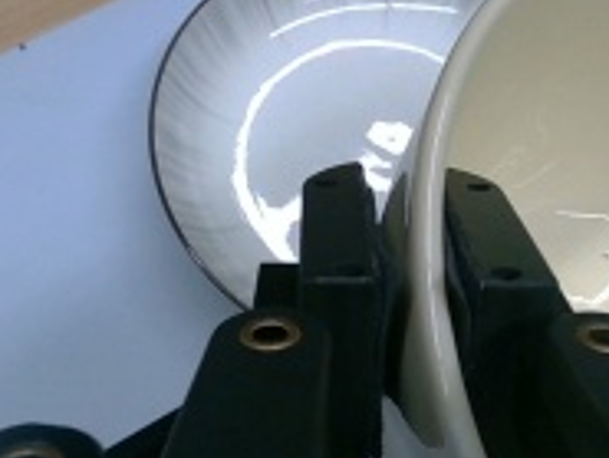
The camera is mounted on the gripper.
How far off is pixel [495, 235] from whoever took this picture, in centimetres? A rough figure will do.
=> 8
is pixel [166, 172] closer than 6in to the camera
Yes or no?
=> no
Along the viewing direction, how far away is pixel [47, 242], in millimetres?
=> 261
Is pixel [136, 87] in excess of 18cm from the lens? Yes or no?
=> yes
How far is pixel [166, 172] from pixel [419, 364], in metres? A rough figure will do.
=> 0.18
